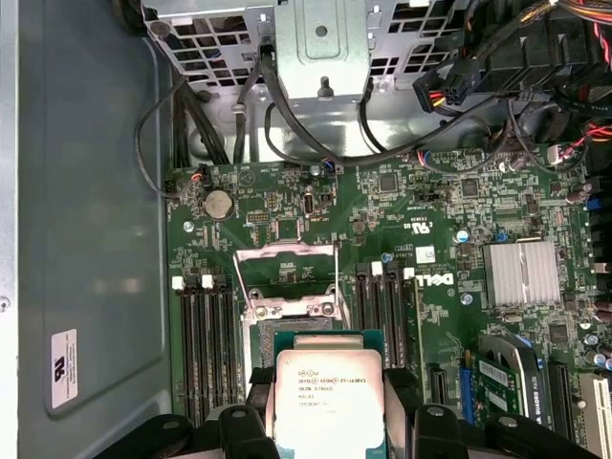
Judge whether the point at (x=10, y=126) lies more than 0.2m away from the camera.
no
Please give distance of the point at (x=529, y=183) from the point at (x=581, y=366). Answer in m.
0.132
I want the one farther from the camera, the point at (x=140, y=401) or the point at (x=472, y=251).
point at (x=472, y=251)
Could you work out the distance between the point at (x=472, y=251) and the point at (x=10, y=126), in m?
0.264
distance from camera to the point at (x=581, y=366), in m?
0.258
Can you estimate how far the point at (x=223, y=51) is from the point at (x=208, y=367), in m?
0.214
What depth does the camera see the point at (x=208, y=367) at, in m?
0.267
